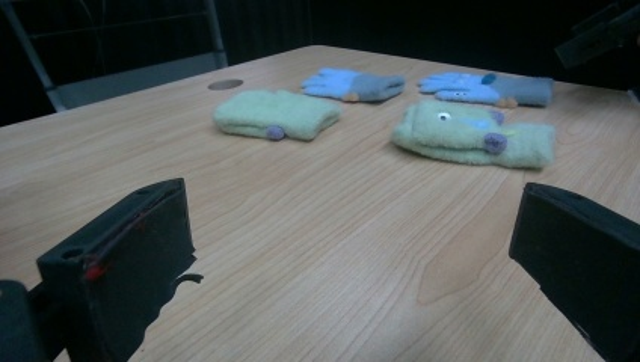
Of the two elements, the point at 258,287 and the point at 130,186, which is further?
the point at 130,186

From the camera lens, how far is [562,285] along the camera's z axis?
0.074 metres

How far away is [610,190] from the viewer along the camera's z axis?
209mm

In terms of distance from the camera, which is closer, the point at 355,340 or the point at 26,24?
the point at 355,340

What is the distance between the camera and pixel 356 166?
0.253 meters

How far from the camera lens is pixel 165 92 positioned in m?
0.450

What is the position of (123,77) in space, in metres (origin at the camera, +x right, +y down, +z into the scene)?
(-0.895, -0.472, 1.478)

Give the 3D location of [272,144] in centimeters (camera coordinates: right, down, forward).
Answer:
(-4.3, -3.4, 29.5)

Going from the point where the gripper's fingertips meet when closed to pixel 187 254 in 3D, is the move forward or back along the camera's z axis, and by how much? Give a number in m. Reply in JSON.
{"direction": "back", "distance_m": 0.025}

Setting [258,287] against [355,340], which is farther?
[258,287]

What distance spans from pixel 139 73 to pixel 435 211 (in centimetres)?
167.9

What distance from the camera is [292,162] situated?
26.5cm

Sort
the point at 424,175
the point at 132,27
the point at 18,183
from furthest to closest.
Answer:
the point at 132,27 > the point at 18,183 > the point at 424,175

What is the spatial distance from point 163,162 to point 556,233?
0.917ft

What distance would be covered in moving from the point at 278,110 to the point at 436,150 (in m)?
0.149

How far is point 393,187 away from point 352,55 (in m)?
0.398

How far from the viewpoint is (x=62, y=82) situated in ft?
4.600

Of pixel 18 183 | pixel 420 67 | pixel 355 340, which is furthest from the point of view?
pixel 420 67

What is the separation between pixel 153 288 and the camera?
7.4 cm

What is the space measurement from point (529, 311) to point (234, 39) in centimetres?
181.9

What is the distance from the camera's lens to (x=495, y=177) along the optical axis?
23.0 cm

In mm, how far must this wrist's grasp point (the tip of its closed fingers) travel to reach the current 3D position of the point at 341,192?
113

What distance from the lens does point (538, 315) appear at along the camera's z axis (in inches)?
5.56

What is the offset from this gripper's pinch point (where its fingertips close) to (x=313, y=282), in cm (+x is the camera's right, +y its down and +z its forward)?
(-1.3, 4.3, 5.0)

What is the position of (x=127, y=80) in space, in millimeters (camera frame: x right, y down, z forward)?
(-877, -460, 1484)

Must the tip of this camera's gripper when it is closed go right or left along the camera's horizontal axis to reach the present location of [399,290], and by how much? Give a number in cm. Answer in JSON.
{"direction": "right", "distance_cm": 2.8}

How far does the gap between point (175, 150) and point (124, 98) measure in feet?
0.699
